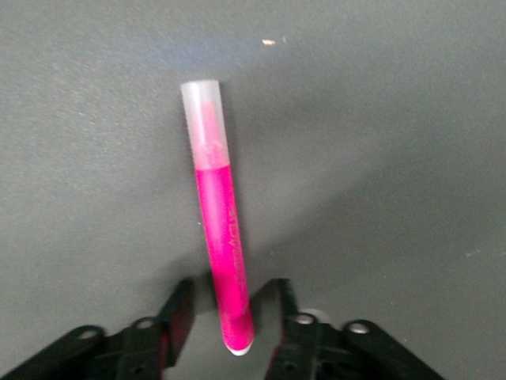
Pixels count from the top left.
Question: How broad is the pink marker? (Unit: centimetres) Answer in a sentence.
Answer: To fit around the pink marker, the fingers should spread 1.7 cm.

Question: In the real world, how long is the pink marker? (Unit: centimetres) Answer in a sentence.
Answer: The maximum extent of the pink marker is roughly 13.6 cm.

